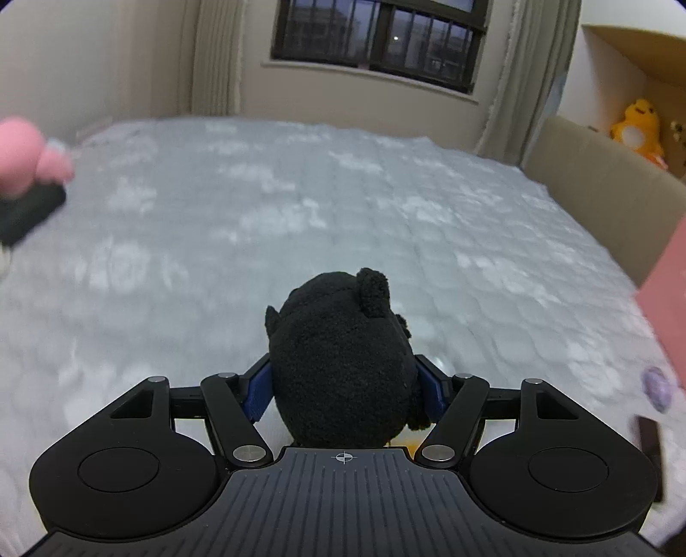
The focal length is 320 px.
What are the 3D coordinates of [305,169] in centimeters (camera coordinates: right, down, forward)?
(-9.2, -27.9, 75.8)

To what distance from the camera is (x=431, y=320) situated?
16.00 inches

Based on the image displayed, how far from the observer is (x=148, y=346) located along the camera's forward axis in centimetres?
30.0

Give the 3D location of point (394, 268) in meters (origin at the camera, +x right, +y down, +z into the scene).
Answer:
(0.078, -0.020, 0.482)

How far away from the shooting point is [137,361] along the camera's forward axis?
282mm

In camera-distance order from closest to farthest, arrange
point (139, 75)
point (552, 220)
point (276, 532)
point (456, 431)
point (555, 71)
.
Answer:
1. point (276, 532)
2. point (456, 431)
3. point (552, 220)
4. point (139, 75)
5. point (555, 71)

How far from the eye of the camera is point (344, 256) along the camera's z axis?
0.488m

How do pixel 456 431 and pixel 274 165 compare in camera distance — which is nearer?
pixel 456 431

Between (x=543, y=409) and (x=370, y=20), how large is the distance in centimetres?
230.6

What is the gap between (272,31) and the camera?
5.087 ft

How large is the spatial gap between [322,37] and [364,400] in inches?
89.35

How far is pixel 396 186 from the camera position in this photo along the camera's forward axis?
0.753 metres

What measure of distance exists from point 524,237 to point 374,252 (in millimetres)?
412

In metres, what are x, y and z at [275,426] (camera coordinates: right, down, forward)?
(-0.061, 0.129, 0.263)

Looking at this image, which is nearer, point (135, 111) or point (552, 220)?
point (552, 220)

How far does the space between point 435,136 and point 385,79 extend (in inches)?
20.32

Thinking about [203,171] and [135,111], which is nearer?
[203,171]

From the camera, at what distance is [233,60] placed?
1.584m

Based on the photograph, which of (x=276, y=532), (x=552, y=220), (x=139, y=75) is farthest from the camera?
(x=139, y=75)

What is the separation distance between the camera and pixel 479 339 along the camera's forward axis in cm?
39.0

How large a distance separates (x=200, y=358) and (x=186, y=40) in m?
2.125

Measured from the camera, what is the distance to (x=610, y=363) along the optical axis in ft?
1.238

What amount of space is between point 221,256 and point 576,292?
2.144 feet
